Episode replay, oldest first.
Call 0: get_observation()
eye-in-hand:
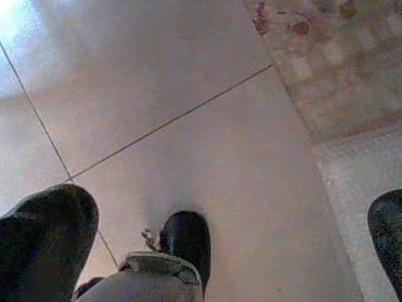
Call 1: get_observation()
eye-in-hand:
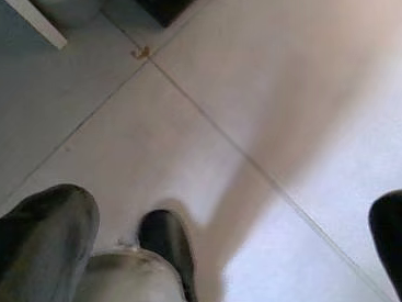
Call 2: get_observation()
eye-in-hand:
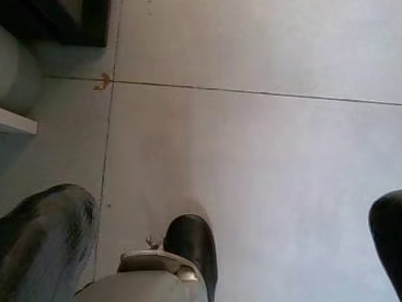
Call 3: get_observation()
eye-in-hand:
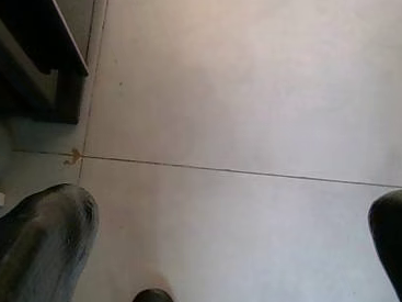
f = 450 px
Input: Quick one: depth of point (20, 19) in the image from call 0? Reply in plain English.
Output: Seen from the camera, point (20, 19) in the image from call 0 lies at a depth of 0.654 m.
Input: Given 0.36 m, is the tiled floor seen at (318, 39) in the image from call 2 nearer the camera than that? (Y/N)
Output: N
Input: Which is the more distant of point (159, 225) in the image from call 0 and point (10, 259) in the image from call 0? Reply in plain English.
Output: Between point (159, 225) in the image from call 0 and point (10, 259) in the image from call 0, the greater distance from the camera belongs to point (159, 225) in the image from call 0.
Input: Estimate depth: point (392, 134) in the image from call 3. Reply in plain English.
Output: In camera coordinates, point (392, 134) in the image from call 3 has a depth of 0.709 m.
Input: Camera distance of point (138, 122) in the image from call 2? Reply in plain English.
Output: The z-distance from the camera to point (138, 122) in the image from call 2 is 0.656 m.
